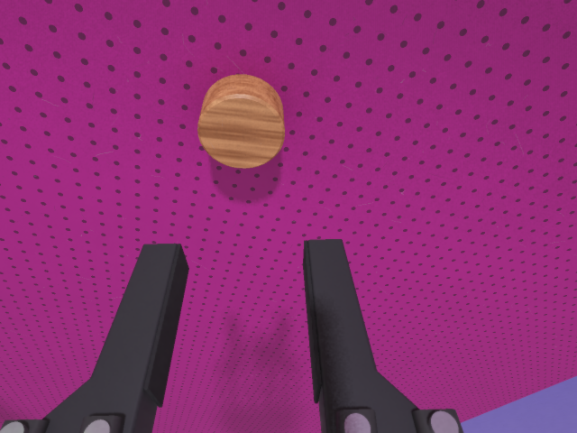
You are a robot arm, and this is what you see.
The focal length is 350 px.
**Of the cylinder at column 242, row 122 and the spot at column 57, row 298, which lies nearer to the camera?**
the cylinder at column 242, row 122

**Can you tell how far the spot at column 225, row 355 is from the camera? Use inches.**
15.7 inches

**In this picture, how far from the camera is the spot at column 407, row 141? Use inches.**
7.7 inches

**Next: depth of the spot at column 49, row 316 minus depth of the spot at column 353, row 31. Use inches.**
6.5 inches

